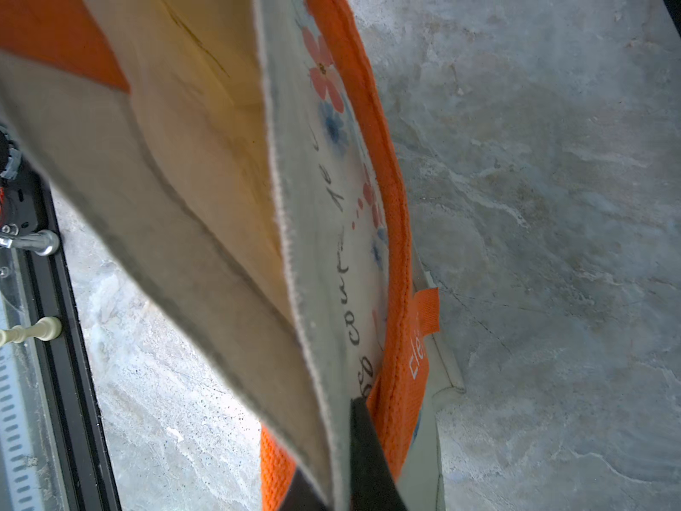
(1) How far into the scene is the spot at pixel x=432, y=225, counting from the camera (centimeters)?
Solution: About 30.8 centimeters.
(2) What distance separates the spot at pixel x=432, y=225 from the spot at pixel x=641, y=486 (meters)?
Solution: Close to 0.301 meters.
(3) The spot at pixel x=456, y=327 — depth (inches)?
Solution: I'd estimate 11.8 inches.
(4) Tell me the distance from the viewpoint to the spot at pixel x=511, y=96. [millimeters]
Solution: Close to 310 millimeters.
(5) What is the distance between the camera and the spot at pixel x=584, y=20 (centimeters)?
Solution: Around 30.9 centimeters.
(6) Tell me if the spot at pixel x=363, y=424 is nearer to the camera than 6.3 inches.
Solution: yes
